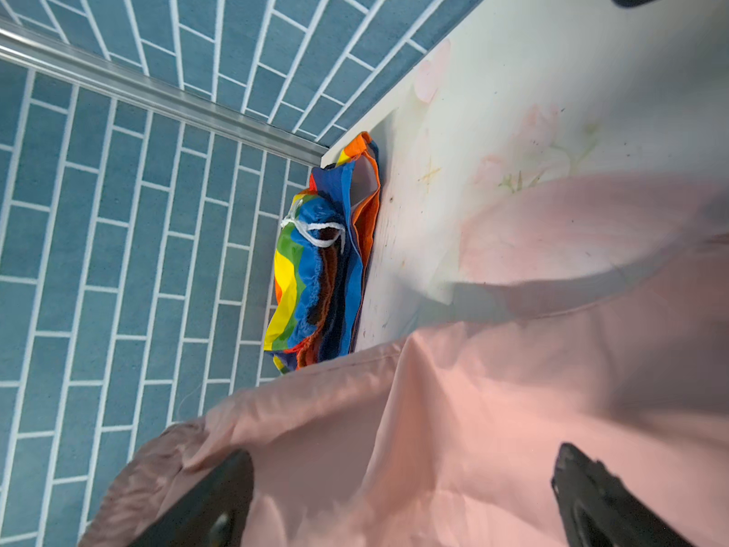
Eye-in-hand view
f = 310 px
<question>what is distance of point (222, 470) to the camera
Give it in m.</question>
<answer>approximately 0.084 metres</answer>
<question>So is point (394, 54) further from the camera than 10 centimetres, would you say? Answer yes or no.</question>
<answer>yes</answer>
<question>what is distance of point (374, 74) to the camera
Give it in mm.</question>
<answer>approximately 378 millimetres</answer>
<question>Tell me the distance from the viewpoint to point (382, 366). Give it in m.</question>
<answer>approximately 0.189 metres</answer>
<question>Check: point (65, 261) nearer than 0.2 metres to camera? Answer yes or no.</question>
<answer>no</answer>
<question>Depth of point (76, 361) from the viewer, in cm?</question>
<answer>approximately 46.6 centimetres</answer>
